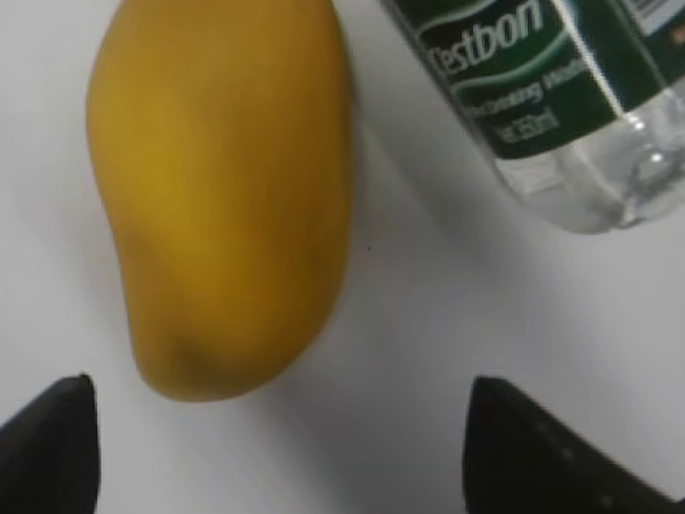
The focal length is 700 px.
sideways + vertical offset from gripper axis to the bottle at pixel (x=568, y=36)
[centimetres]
Move the gripper 6.1 cm right and 6.2 cm up.

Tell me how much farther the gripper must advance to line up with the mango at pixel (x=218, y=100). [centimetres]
Roughly 5.3 cm.

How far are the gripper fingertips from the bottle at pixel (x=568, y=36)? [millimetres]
Close to 103 mm.

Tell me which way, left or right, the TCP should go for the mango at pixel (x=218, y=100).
From what I can see, left.

